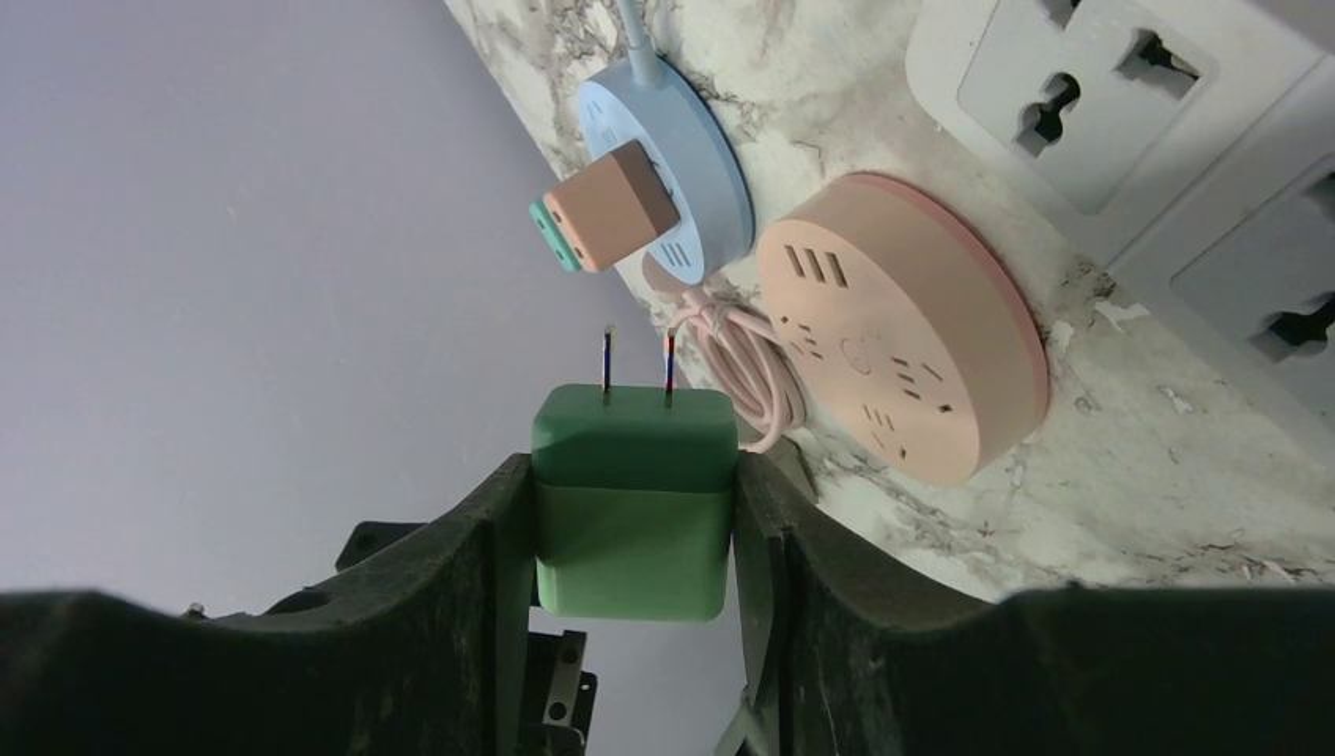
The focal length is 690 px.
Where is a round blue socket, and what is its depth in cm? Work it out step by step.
Position in the image: (655, 117)
Edge pixels: (610, 65), (726, 262)
Apparent size = √((726 − 610)² + (262 − 65)²) = 229 px
Real size ≈ 9.9 cm
Depth = focal length × real size / apparent size = 690 × 9.9 / 229 = 29.8 cm
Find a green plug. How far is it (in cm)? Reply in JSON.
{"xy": [632, 441], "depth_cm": 13.1}
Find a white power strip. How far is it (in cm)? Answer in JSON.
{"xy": [1142, 109], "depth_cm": 9.9}
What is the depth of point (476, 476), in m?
0.642
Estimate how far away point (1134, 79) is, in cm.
9.7
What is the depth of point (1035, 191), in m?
0.124
